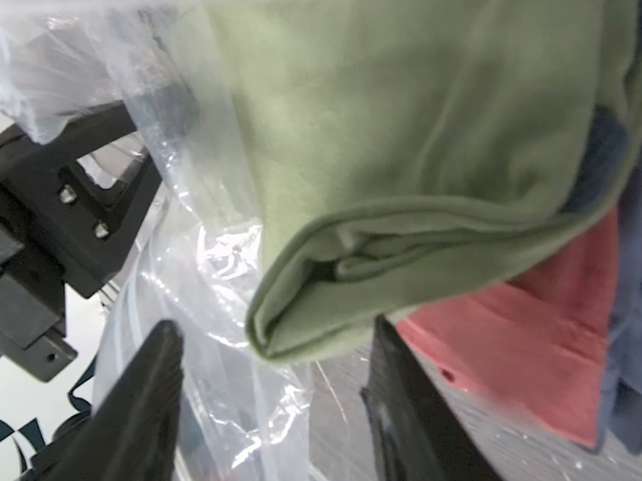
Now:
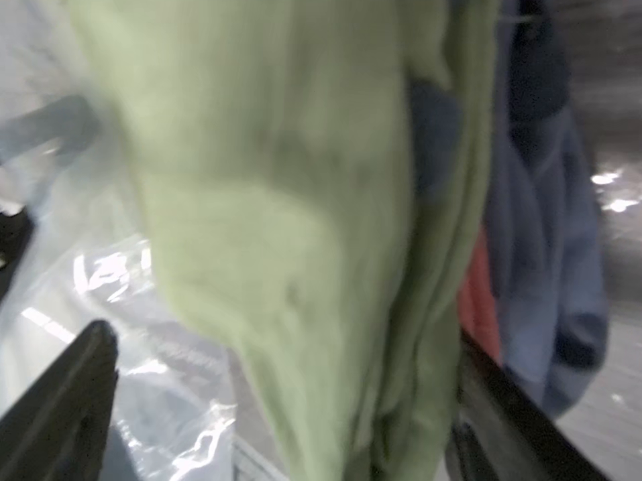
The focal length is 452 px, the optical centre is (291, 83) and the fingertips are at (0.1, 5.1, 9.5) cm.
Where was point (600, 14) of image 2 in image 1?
out of view
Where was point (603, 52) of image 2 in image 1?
out of view
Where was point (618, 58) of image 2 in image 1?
out of view
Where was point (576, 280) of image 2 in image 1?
out of view
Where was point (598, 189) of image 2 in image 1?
out of view
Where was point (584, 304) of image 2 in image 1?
out of view
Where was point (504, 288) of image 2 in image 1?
[631, 308]
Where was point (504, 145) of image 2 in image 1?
out of view
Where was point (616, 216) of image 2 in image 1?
out of view
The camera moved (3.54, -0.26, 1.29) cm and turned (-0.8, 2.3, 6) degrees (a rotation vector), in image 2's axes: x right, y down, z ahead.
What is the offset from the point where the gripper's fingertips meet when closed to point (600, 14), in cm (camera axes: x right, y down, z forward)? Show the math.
Match in image 1: out of view, so can't triangulate
Estimated depth ≈ 9.8 cm
Right of the camera = (x - centre x) × depth / focal length = (600 - 291) × 9.8 / 452 = 6.7 cm
Down from the camera = (y - centre y) × depth / focal length = (14 - 83) × 9.8 / 452 = -1.5 cm
Offset = (right, down, depth) - fingertips = (6.7, -1.5, 9.8) - (0.1, 5.1, 9.5) = (6.6, -6.6, 0.3) cm
Between the fingers? no
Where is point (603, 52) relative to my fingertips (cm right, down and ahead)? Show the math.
Match in image 1: out of view, so can't triangulate
Estimated depth ≈ 10.0 cm
Right of the camera = (x - centre x) × depth / focal length = (603 - 291) × 10.0 / 452 = 6.9 cm
Down from the camera = (y - centre y) × depth / focal length = (52 - 83) × 10.0 / 452 = -0.7 cm
Offset = (right, down, depth) - fingertips = (6.9, -0.7, 10.0) - (0.1, 5.1, 9.5) = (6.8, -5.8, 0.5) cm
Between the fingers? no
